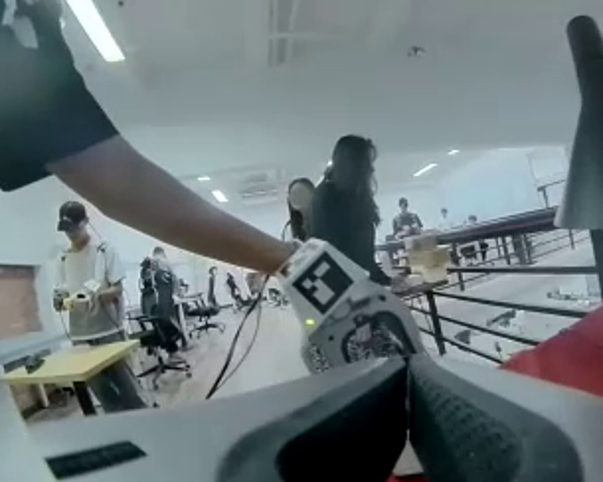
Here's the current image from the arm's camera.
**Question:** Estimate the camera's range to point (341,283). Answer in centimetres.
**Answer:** In camera coordinates, point (341,283) has a depth of 32.1 centimetres.

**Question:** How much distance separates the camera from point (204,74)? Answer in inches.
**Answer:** From the lens, point (204,74) is about 146.9 inches away.

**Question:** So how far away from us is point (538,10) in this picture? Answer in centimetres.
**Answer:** Point (538,10) appears at a camera distance of 232.2 centimetres.

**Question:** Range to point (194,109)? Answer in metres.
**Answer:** Point (194,109) is at a depth of 3.928 metres.

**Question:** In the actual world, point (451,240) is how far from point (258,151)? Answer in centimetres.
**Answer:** The distance separating point (451,240) and point (258,151) is roughly 316.9 centimetres.

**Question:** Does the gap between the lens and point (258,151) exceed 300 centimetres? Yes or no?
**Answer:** Yes.

